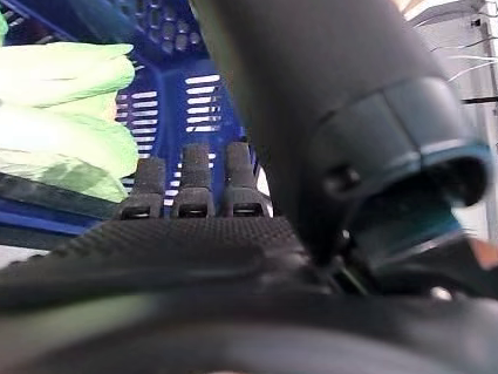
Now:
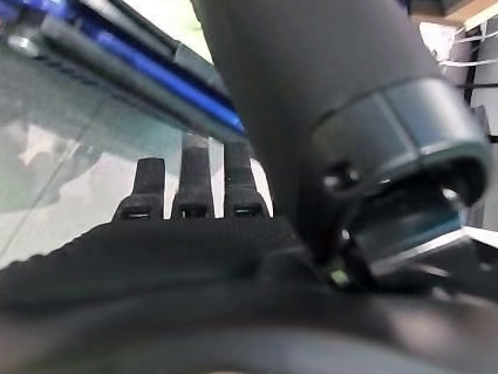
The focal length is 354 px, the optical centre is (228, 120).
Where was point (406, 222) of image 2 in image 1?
on the gripper
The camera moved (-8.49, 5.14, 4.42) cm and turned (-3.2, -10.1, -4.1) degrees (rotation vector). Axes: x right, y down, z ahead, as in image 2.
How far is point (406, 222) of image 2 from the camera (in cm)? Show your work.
Same point in image 1: it moves with the camera, so can't triangulate
Estimated depth ≈ 5.4 cm
